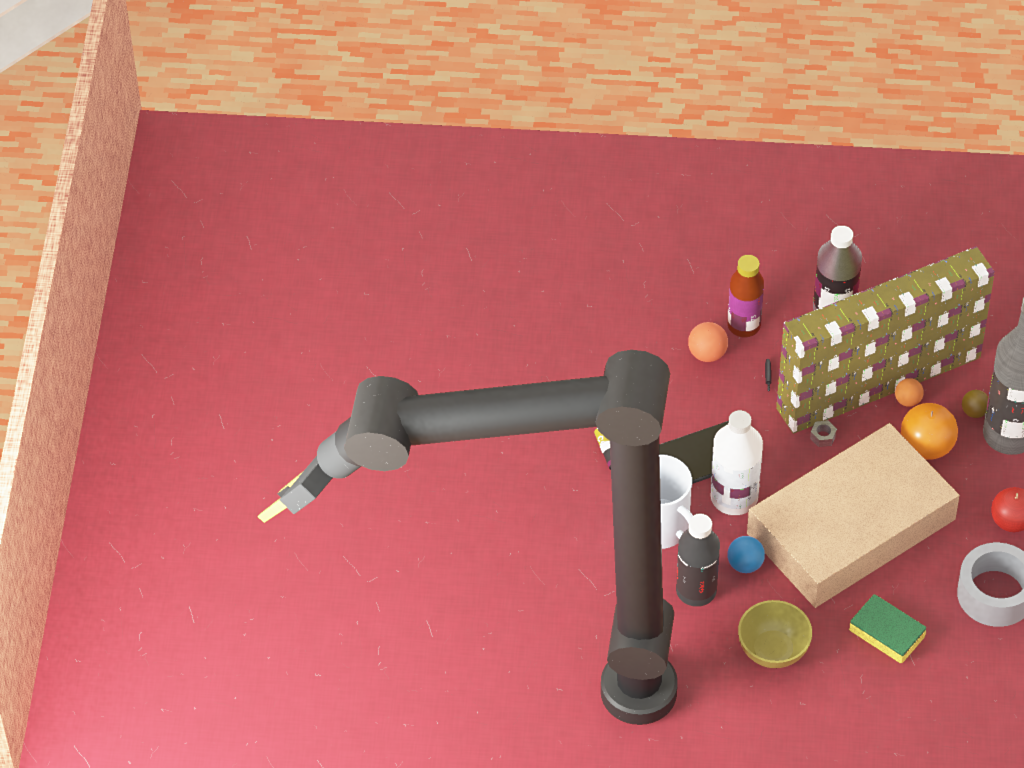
depth to pixel (811, 582):
15ft
the ball at pixel (975, 403) observed depth:
16ft
the box at pixel (852, 514) depth (from camera):
15ft
estimated depth of pixel (33, 392):
15ft
depth of the bottle at pixel (837, 268):
16ft
